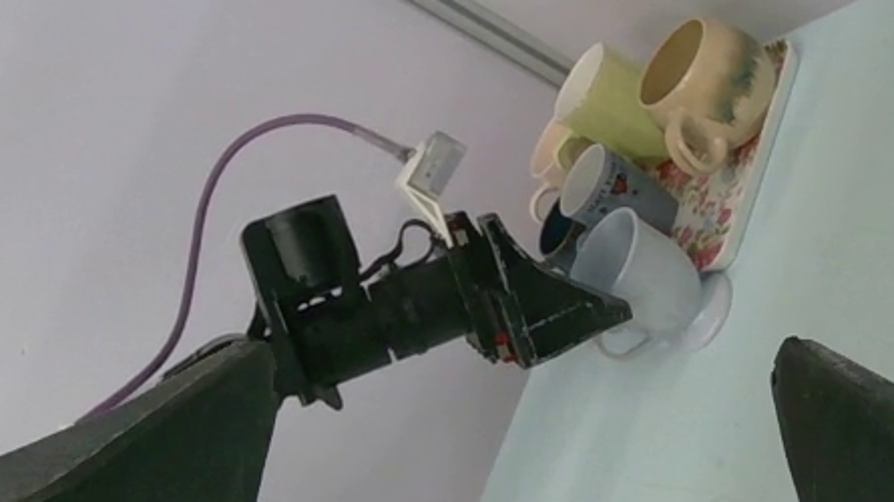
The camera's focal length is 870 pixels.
(1) How far does the white cup at (629, 264) sit from the tan cup at (559, 149) (cm)? Number only.
Solution: 23.0
(2) Grasp planning: width of the mug at (706, 85) (cm)? Number only.
Solution: 10.1
(3) Tell me the distance between the tray at (718, 195) and the mug at (706, 85). I need it in cm. Number only.
Solution: 9.7
(4) Let me know the depth of the tan cup at (559, 149). I need it in cm. Number only.
Solution: 81.2
(5) What's the z-distance of the mug at (706, 85) from the camera (cm)? Number only.
Solution: 66.5
